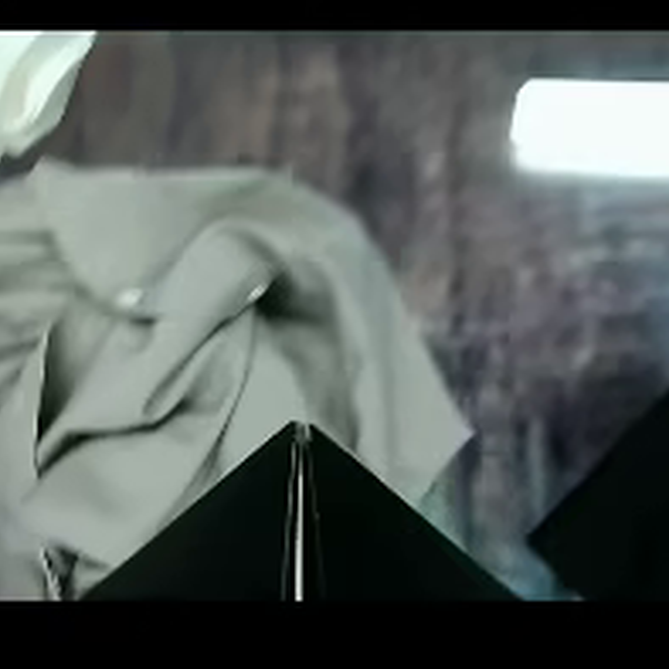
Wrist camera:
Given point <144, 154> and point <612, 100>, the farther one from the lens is point <144, 154>.
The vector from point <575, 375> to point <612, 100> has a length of 0.142 m.
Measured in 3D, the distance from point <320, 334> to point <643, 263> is 0.166 m.
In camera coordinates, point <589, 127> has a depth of 0.412 m.
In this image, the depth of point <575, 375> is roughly 0.399 m.
